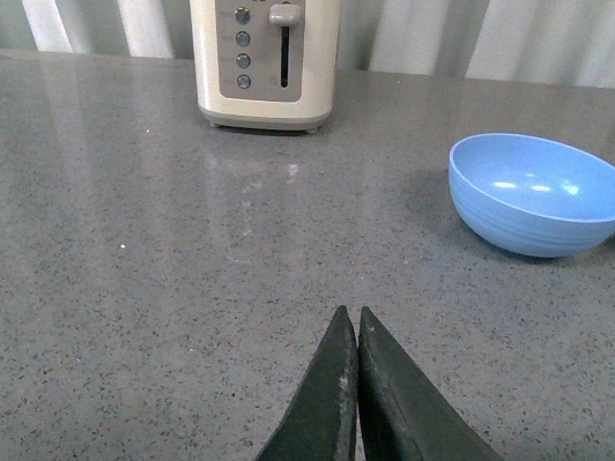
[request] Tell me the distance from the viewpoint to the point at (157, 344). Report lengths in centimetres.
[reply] The depth is 26.2 centimetres.
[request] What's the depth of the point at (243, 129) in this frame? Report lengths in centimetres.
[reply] It's 52.6 centimetres away.
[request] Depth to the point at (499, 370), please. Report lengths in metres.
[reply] Estimated at 0.260 metres.
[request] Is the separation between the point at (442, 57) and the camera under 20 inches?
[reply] Nope.
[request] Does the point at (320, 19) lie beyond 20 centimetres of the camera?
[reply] Yep.
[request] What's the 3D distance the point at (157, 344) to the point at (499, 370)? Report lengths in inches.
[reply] Roughly 7.6 inches.
